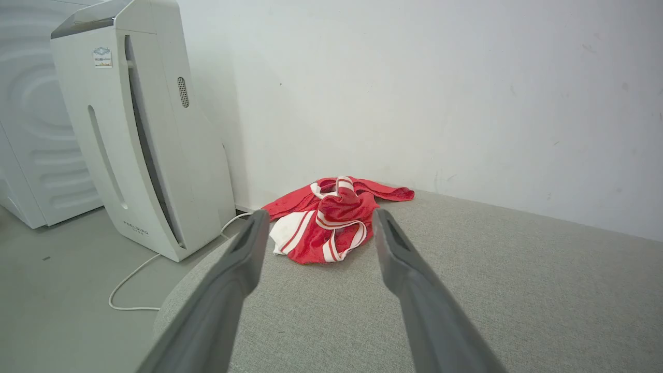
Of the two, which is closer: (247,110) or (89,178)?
(247,110)

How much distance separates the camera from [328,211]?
0.363 meters

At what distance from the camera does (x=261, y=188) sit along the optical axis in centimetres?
109.9

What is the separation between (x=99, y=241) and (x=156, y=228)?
45.5 cm

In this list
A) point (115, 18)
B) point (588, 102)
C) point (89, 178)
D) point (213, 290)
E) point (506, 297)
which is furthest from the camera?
point (89, 178)

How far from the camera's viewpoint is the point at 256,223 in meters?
0.094

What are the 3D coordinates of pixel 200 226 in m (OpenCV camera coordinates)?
(-0.507, 0.105, 0.976)

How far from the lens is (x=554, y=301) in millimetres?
279

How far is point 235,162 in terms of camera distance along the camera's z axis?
1106 millimetres

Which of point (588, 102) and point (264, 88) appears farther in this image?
point (264, 88)

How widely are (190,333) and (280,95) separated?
2.978 feet

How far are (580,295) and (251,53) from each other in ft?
3.326

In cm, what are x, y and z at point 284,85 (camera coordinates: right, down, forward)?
(-15.8, -38.2, 84.6)

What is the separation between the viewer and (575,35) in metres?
0.485

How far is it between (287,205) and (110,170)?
0.744 metres

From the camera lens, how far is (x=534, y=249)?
1.188 feet

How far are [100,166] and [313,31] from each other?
2.764ft

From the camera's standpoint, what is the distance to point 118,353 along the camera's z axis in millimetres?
633

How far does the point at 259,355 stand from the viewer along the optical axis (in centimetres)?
25.5

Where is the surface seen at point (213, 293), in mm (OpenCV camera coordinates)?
(-32, 26, 68)

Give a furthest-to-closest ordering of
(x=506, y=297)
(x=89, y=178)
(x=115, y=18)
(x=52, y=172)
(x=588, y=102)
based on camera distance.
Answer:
(x=89, y=178), (x=52, y=172), (x=115, y=18), (x=588, y=102), (x=506, y=297)

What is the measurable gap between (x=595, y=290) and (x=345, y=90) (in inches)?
27.47
